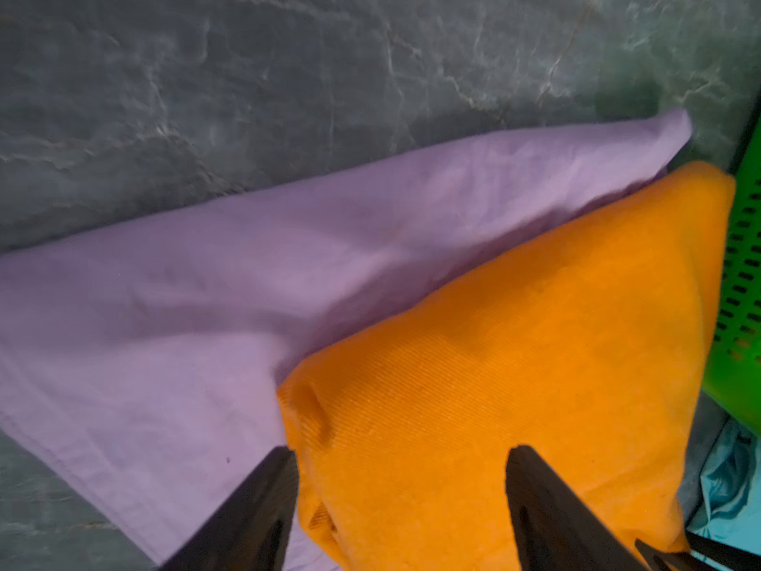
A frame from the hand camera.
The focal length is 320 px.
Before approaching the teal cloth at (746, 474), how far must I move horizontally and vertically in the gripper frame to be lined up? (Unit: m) To center the teal cloth at (746, 474) on the tool axis, the gripper moves 0.341 m right and 0.208 m down.
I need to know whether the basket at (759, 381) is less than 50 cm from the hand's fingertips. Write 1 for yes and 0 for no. 1
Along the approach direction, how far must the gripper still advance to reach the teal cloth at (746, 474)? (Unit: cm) 13.4 cm from the fingertips.
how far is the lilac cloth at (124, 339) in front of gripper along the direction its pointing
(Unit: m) About 0.027 m along the axis.
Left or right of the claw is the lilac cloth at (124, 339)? Left.
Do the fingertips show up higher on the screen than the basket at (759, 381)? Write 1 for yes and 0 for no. 0.
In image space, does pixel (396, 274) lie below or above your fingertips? In the picture, pixel (396, 274) is above the fingertips.
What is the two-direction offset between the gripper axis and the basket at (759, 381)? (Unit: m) To line the gripper up with the basket at (759, 381) in its own frame, it should move 0.201 m right and 0.037 m down.
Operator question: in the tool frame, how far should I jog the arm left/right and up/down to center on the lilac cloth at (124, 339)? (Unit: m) It's 0.092 m left and 0.022 m up in the gripper's frame.
